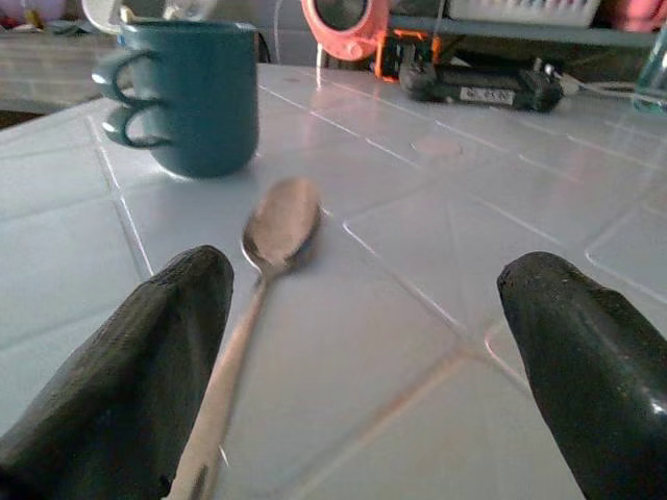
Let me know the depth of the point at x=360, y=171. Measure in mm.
305

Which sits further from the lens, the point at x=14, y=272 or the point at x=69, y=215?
point at x=69, y=215

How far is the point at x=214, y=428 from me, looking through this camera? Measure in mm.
124

